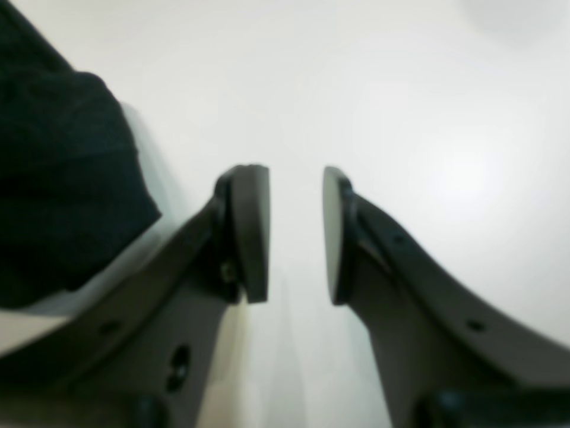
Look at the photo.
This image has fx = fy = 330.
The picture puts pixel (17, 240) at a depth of 134mm.
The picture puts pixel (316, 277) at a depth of 148mm.
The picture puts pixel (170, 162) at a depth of 157mm.
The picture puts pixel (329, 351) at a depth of 142mm.
